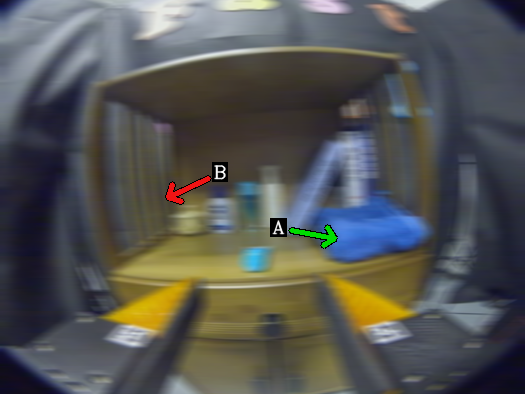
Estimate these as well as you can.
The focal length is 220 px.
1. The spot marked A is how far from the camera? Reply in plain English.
It's about 33.0 cm away.
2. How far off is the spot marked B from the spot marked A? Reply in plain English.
Looks like 48.2 cm.
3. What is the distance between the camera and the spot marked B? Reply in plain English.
It's roughly 61.3 cm from the lens.
